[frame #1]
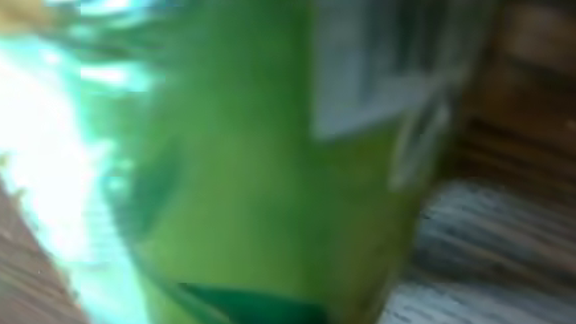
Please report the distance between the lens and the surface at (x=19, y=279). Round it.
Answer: 8 in.
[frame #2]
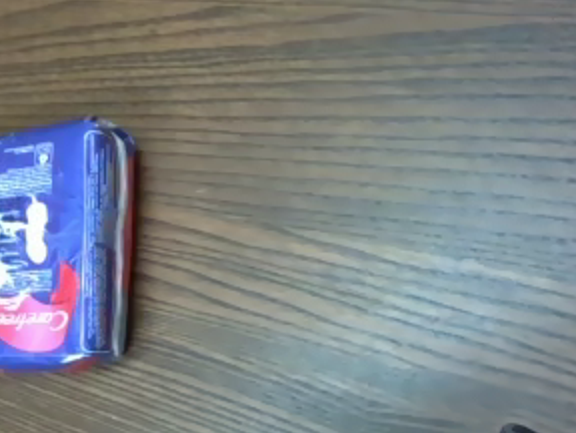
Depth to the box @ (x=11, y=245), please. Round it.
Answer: 12 in.
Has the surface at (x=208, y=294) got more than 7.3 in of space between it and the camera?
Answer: Yes.
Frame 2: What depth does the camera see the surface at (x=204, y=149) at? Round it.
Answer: 14 in.
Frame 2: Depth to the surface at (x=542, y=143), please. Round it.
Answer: 13 in.
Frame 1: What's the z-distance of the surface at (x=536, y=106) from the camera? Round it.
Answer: 3 in.
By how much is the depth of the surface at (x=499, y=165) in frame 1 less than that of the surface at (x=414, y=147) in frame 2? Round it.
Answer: 10 in.
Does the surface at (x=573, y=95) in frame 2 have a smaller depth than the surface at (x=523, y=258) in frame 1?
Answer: No.
